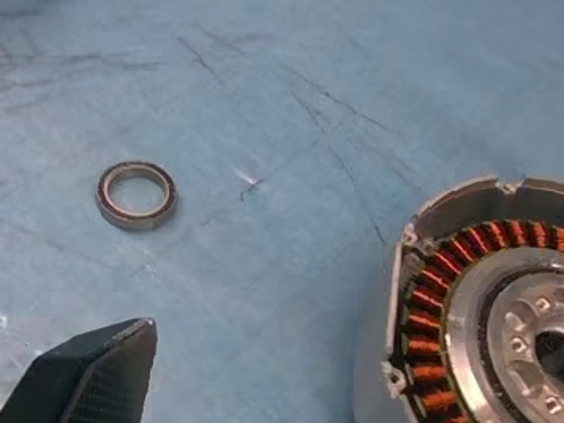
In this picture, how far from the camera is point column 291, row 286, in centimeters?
Around 16.6 cm
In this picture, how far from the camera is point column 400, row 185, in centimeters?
Around 19.6 cm
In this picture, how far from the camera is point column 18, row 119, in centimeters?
Around 17.6 cm
